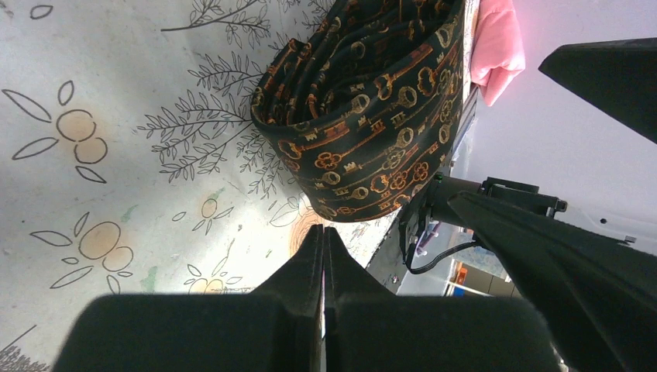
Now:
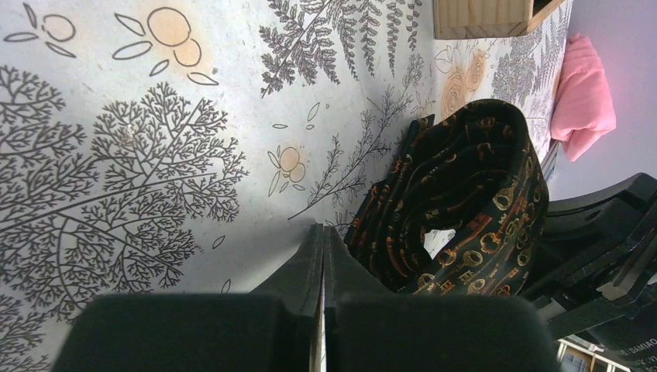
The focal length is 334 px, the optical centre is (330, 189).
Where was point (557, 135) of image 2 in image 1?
[476, 77]
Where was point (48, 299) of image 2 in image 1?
out of view
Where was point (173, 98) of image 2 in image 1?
out of view
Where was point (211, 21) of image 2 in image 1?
out of view
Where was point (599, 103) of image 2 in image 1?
[511, 41]
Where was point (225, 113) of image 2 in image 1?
out of view
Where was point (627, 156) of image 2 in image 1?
[535, 99]
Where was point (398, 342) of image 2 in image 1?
on the gripper
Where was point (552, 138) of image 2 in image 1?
[472, 81]
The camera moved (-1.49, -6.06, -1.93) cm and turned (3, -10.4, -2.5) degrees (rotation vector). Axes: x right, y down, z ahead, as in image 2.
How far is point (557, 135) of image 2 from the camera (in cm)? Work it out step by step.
Same point in image 1: (476, 77)
Lens distortion: small
Without the rotation = (476, 77) rotated by (-3, 10.4, 2.5) degrees = (557, 94)
Parallax in y = 94 - 135 = -41 px
Pixels from centre = 94 - 189 = -95 px
Depth = (focal length * move down - pixels from centre * move ahead) / parallax = (334 * (-6.06) - (-95) * (-1.93)) / (-41) = (-2024.04 - 183.35) / (-41) = -2207.39 / (-41) = 53.8 cm
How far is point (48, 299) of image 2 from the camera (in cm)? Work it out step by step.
Same point in image 1: out of view, so can't triangulate
Estimated depth: about 8.2 cm
